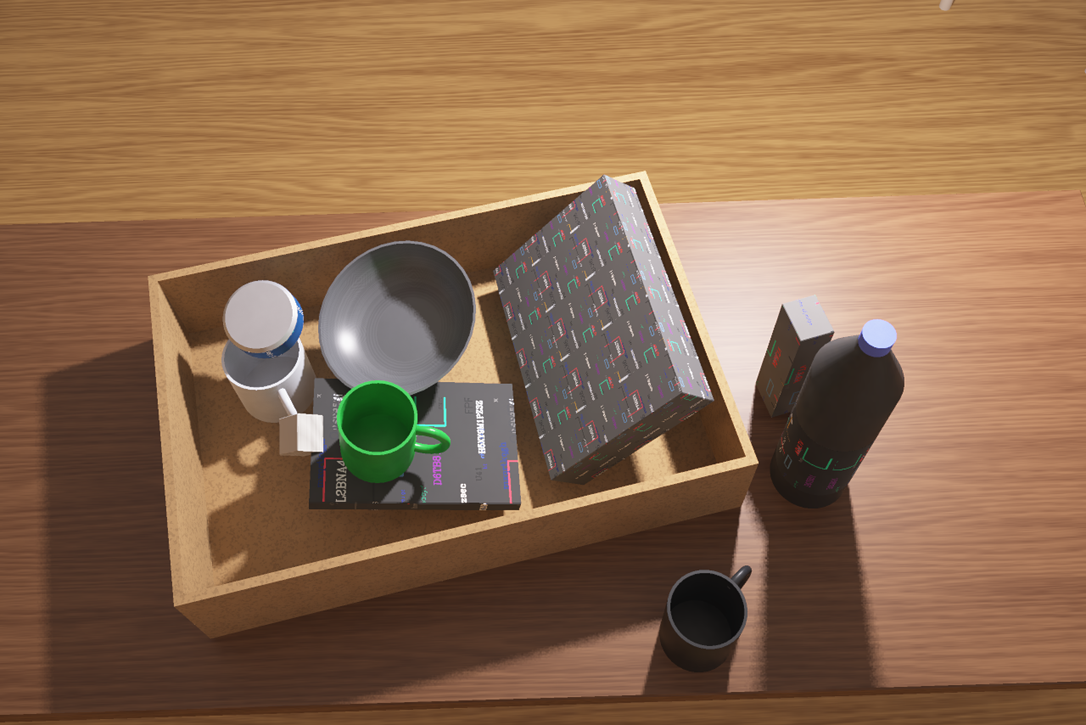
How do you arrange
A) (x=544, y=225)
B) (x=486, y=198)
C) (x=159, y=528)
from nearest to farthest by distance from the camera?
1. (x=159, y=528)
2. (x=544, y=225)
3. (x=486, y=198)

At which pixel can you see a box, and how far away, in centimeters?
(792,352), 111.3 centimeters

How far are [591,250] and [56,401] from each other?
0.673 metres

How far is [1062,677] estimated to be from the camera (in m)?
1.082

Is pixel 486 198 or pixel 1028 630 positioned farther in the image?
pixel 486 198

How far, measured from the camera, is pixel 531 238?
1256 millimetres

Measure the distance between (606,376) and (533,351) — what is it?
0.405 ft

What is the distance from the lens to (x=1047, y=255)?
1.341 m

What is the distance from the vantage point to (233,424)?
1240mm

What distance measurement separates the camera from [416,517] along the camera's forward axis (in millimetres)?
1178

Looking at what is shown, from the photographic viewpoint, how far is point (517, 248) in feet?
4.337

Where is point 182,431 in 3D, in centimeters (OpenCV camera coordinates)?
(-40.1, 7.7, 116.0)

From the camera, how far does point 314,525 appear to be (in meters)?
1.175

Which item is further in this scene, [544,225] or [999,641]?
[544,225]

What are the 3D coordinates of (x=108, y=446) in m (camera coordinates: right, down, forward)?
(-0.514, 0.099, 1.232)

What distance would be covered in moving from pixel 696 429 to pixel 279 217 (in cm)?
62.1

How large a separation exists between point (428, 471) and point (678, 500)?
27.2 cm

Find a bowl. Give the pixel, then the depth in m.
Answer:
[397,317], 1.221 m

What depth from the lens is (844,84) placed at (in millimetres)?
2482
